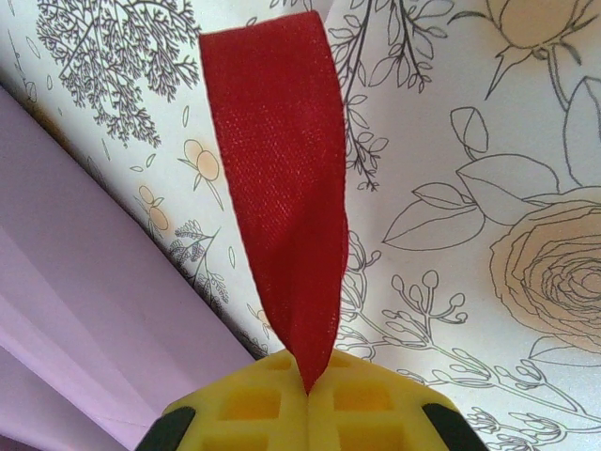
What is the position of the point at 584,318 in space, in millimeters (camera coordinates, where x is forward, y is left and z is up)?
(78, -61, -20)

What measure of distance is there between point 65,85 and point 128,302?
0.08 metres

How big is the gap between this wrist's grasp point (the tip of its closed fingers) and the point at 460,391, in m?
0.05

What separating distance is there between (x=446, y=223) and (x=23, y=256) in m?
0.13

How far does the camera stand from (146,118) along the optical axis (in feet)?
0.40

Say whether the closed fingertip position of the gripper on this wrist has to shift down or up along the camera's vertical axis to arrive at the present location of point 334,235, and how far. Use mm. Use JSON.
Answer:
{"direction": "up", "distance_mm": 34}

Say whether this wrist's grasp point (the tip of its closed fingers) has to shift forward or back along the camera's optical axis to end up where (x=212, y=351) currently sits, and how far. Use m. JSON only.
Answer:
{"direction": "forward", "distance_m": 0.055}

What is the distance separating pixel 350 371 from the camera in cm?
7.5

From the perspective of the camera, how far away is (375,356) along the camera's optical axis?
0.12 meters

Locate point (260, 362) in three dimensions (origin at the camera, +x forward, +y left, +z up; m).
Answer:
(0.081, 0.009, -0.030)

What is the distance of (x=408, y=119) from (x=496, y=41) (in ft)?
0.07

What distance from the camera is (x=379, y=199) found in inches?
3.54

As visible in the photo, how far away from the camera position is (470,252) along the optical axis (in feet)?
0.28

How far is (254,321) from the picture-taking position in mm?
154

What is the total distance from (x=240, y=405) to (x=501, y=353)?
0.07 meters

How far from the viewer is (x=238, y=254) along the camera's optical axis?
0.13 m

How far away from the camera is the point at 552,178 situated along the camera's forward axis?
0.07 metres

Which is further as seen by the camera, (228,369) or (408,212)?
(228,369)

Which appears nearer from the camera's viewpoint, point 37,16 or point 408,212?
point 408,212

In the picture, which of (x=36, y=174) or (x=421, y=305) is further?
(x=36, y=174)

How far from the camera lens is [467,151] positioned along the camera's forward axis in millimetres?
73

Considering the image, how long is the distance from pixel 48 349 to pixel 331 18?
0.14 metres

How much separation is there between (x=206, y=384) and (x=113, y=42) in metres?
0.12

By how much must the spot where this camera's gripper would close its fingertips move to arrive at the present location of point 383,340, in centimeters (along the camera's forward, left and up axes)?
(2.4, -2.5, -0.1)

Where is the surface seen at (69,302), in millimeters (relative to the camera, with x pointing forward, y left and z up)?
(126, 81, -27)

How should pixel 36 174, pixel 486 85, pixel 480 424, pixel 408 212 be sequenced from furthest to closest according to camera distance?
1. pixel 36 174
2. pixel 480 424
3. pixel 408 212
4. pixel 486 85

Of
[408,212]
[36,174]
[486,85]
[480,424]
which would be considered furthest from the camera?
[36,174]
